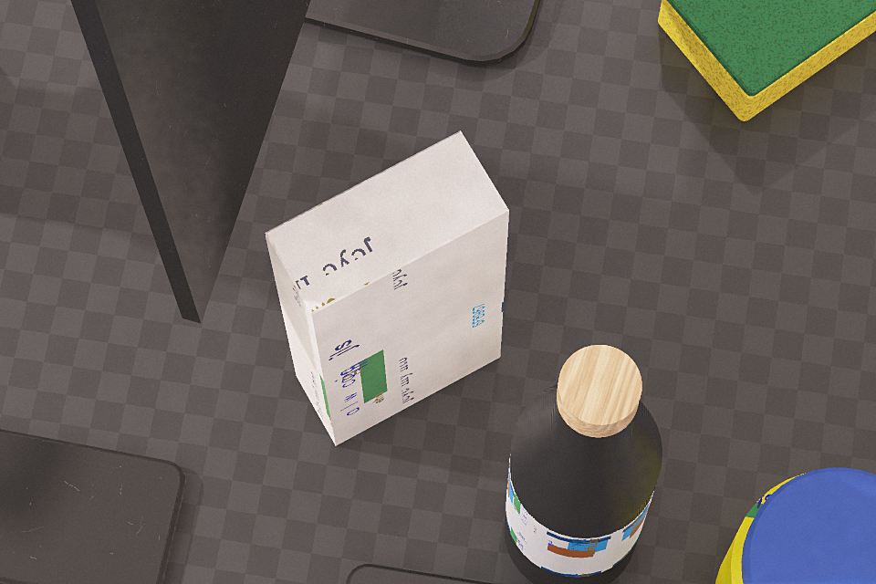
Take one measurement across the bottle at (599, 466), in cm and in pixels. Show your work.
Physical size ≈ 5.9 cm
Edges: (510, 459), (659, 472)
Apparent size = √((659 − 510)² + (472 − 459)²) = 150 px
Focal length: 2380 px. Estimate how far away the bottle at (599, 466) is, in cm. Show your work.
Depth = focal length × physical size / apparent size = 2380 × 5.9 / 150 = 93.6 cm
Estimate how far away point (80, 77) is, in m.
1.145
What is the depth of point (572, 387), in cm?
85.3
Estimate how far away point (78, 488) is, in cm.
107.2
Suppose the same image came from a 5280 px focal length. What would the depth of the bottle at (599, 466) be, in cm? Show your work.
Depth = focal length × physical size / apparent size = 5280 × 5.9 / 150 = 207.7 cm
